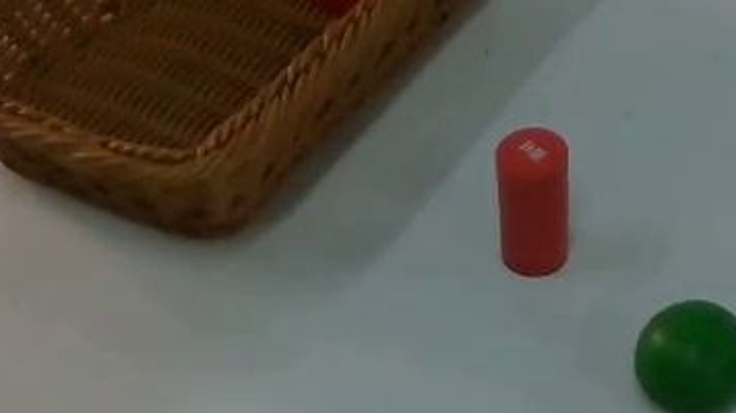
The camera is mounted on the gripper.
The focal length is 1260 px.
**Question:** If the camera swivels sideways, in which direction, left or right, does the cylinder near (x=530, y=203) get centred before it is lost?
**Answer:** right

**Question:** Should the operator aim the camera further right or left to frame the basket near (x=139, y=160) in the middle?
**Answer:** left

